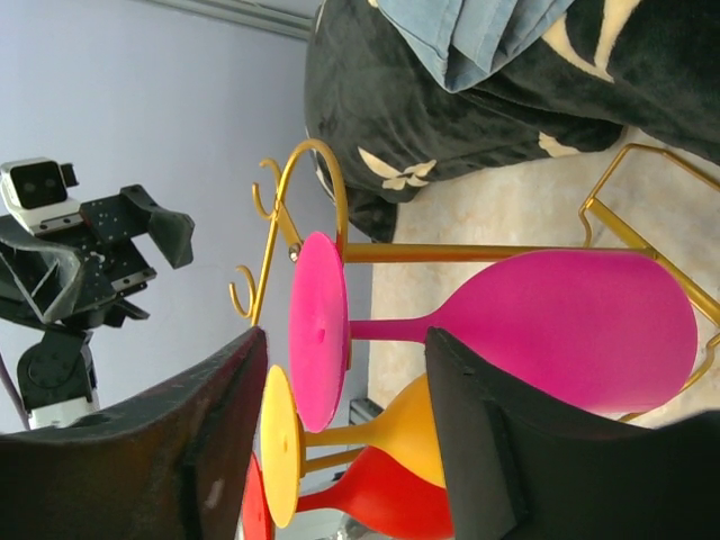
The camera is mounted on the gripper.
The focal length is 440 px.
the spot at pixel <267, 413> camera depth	0.238 m
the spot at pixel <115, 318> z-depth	0.474 m
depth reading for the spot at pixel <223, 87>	0.767 m
